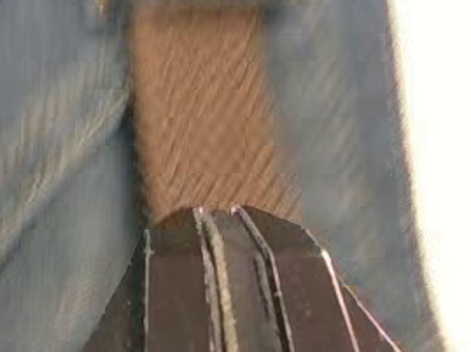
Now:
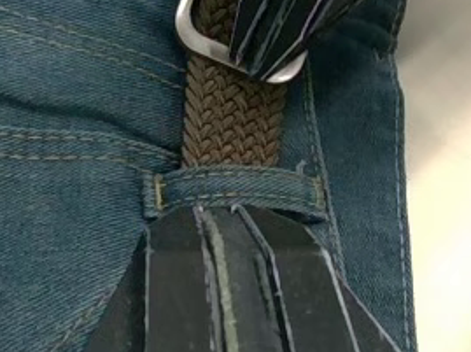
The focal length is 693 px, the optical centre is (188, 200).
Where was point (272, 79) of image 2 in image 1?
moved
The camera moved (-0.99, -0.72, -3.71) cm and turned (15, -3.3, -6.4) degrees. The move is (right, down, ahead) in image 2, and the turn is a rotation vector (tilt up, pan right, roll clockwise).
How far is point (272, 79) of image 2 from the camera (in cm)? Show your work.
Match in image 1: it moved, so can't triangulate
Estimated depth: about 18.7 cm
